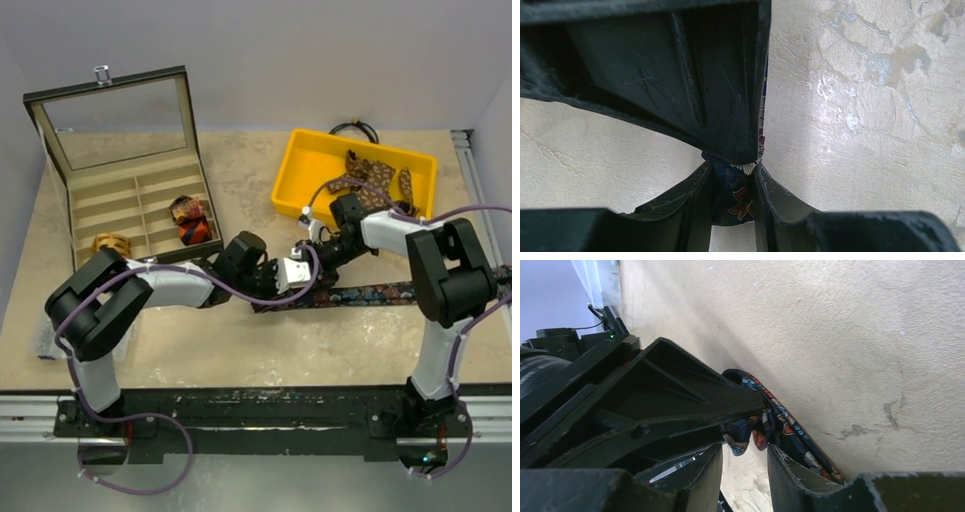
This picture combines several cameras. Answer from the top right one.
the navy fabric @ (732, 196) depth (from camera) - 13.4 cm
